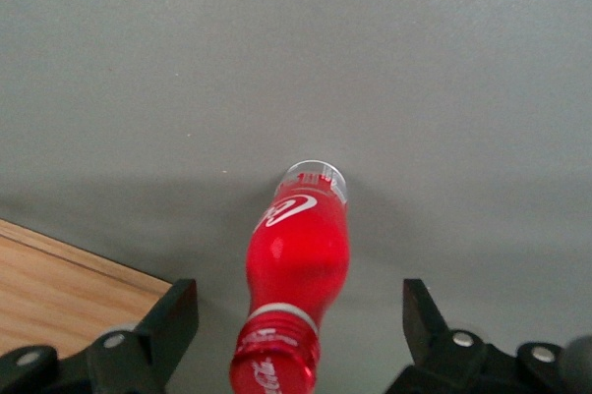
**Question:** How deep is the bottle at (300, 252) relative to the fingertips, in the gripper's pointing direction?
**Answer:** 0.7 centimeters

